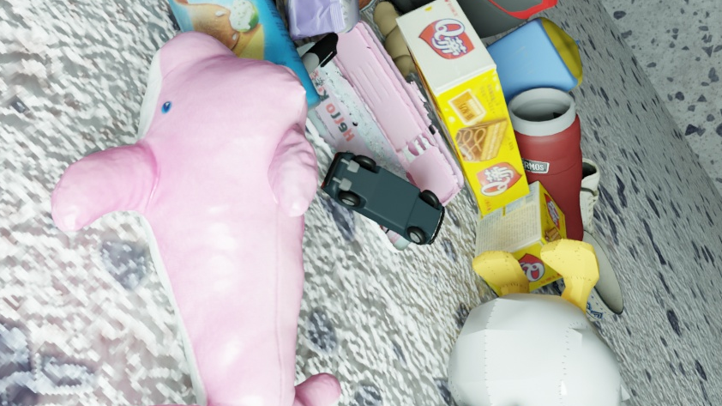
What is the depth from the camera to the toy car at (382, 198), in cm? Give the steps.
Edges: (329, 166), (440, 227)
Actual size parallel to the image plane ≈ 10.6 cm
Size in pixels = √((440 - 329)² + (227 - 166)²) = 127 px
Focal length ≈ 790 px
Distance = focal length · actual size / size in pixels = 790 · 10.6 / 127 = 65.9 cm
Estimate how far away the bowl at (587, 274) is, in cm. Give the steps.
Edges: (567, 239), (598, 318)
Actual size parallel to the image plane ≈ 10.9 cm
Size in pixels = √((598 - 567)² + (318 - 239)²) = 85 px
Distance = focal length · actual size / size in pixels = 790 · 10.9 / 85 = 101.3 cm
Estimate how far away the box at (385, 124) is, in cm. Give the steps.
Edges: (338, 36), (458, 193)
Actual size parallel to the image plane ≈ 18.5 cm
Size in pixels = √((458 - 338)² + (193 - 36)²) = 198 px
Distance = focal length · actual size / size in pixels = 790 · 18.5 / 198 = 73.8 cm
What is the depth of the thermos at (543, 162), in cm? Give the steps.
Edges: (536, 88), (578, 239)
Actual size parallel to the image plane ≈ 18.8 cm
Size in pixels = √((578 - 536)² + (239 - 88)²) = 157 px
Distance = focal length · actual size / size in pixels = 790 · 18.8 / 157 = 94.6 cm
